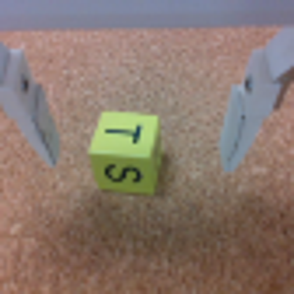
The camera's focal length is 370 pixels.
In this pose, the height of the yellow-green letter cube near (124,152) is 1.4 inches.
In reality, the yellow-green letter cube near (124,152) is 1.5 inches wide.
